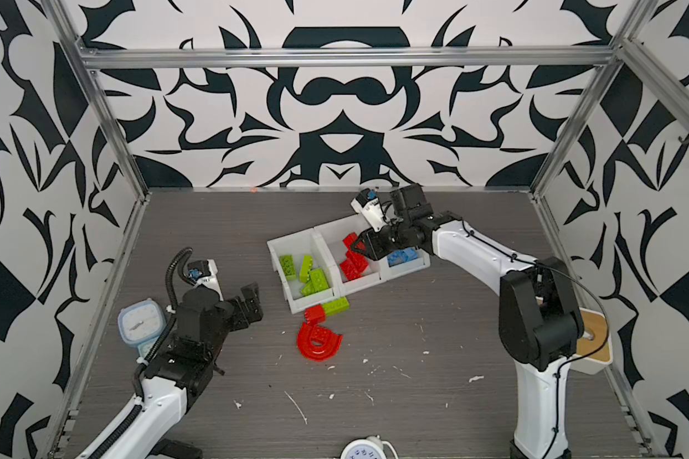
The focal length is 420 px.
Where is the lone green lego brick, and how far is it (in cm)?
(287, 261), 104.4 cm
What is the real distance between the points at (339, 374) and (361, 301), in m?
0.180
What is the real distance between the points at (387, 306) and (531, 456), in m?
0.432
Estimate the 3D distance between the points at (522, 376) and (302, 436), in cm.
43.0
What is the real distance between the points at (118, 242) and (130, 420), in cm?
78.0
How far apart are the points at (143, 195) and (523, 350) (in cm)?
110.5
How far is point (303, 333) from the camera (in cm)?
93.9
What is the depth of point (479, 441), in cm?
81.5
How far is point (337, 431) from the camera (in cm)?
82.1
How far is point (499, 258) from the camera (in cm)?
61.0
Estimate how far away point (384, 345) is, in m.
0.941
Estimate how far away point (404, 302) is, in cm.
100.0
